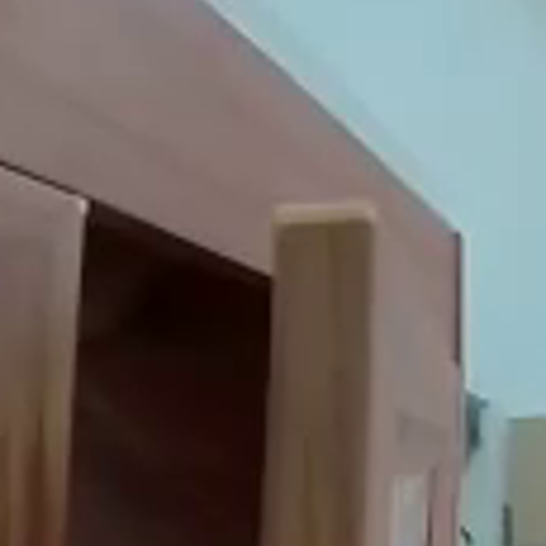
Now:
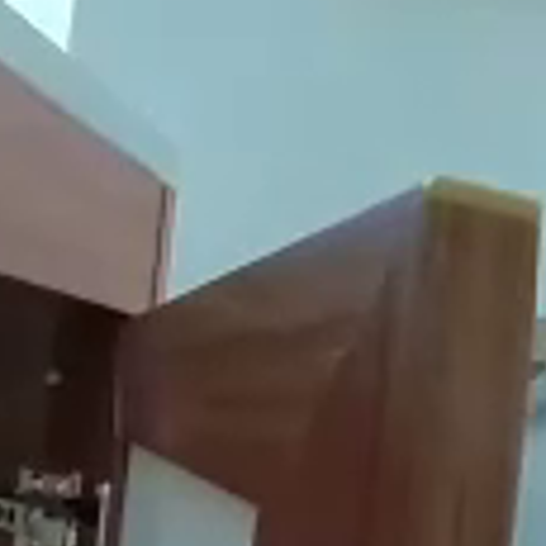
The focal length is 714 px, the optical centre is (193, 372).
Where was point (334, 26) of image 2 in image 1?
[507, 65]
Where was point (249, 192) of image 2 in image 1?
hidden
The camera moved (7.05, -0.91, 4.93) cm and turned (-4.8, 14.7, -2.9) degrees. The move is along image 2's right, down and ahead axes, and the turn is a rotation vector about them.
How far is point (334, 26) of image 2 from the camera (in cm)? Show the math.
In image 1: (507, 65)
Lens distortion: too large to triangulate
Depth ≈ 297.9 cm
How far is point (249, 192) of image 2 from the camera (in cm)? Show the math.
In image 1: hidden, so can't triangulate
Depth ≈ 308.7 cm
